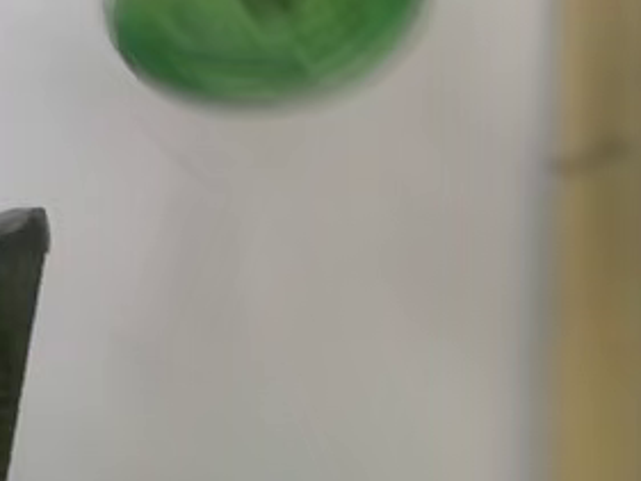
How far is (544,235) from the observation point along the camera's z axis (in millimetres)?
445

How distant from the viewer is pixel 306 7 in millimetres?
137

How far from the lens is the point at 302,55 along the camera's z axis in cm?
14.4

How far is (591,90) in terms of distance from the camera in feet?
1.559

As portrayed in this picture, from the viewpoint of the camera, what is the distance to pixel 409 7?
13.9cm

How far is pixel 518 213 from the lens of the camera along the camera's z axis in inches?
17.41

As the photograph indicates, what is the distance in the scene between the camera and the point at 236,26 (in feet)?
0.447

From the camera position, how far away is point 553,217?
1.486 ft

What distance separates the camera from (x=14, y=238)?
0.088 m

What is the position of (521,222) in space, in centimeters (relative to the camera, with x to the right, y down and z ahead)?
(9.6, -1.0, 44.0)
